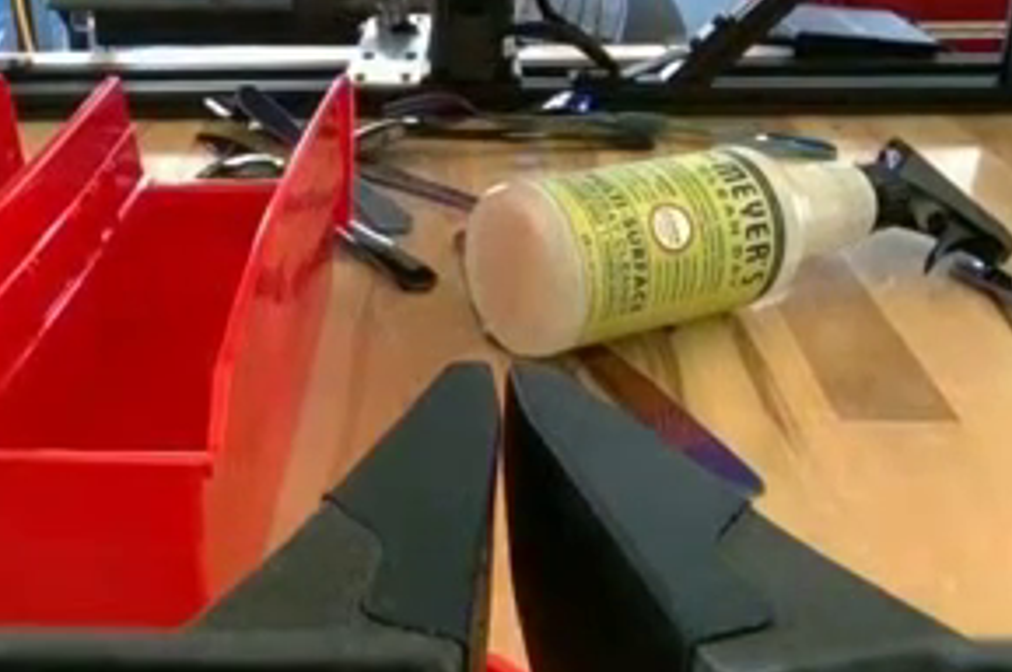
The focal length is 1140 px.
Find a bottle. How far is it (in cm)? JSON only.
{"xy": [628, 250], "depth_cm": 44.0}
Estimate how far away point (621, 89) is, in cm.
74.8
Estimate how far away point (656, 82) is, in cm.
74.7
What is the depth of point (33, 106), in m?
0.790
